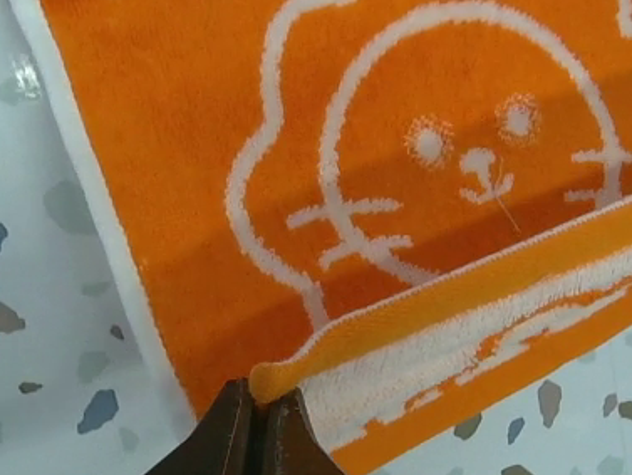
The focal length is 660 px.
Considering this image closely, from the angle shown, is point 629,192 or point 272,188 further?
point 629,192

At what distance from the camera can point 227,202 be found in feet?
0.629

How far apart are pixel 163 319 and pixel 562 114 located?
0.500ft

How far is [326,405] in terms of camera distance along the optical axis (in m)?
0.146

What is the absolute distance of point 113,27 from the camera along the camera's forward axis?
0.585 feet

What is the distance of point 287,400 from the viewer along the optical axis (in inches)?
4.96

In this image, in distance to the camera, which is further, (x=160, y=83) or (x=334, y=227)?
(x=334, y=227)

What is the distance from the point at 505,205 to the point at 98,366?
142mm

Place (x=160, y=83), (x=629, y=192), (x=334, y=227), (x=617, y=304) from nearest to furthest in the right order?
(x=160, y=83), (x=334, y=227), (x=629, y=192), (x=617, y=304)

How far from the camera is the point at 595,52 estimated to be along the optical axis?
0.237 m

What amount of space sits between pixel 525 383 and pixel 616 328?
0.158ft

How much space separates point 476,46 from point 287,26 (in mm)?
65

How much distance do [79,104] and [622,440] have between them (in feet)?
0.845

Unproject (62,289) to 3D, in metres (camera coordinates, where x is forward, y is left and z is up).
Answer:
(0.187, 0.074, -0.015)

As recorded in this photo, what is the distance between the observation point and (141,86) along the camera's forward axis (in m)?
0.182

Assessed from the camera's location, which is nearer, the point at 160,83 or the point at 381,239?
the point at 160,83

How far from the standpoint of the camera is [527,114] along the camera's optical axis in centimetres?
22.7

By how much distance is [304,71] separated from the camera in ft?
0.650

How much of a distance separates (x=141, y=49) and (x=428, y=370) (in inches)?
4.51

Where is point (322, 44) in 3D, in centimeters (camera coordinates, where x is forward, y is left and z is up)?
(20.0, -0.2, 5.7)

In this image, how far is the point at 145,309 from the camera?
0.188 m

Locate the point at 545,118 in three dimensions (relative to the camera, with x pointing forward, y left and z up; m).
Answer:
(0.230, -0.079, 0.041)

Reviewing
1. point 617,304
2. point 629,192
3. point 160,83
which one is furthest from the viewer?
point 617,304
